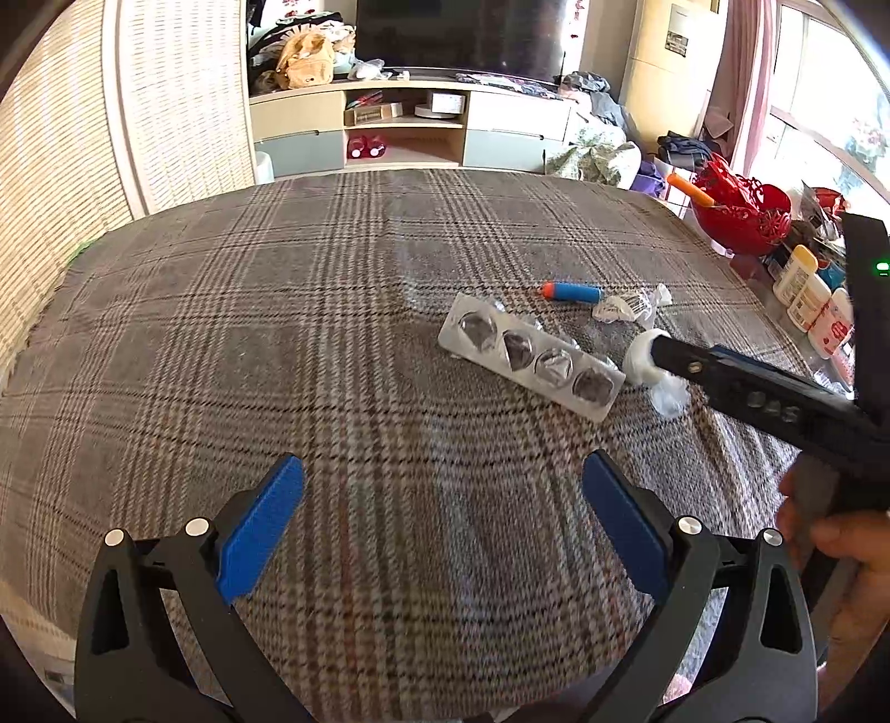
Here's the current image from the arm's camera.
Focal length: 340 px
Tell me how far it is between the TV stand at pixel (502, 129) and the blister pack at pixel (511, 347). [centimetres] I get 140.3 cm.
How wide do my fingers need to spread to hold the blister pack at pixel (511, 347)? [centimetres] I'd estimate 3.3 cm.
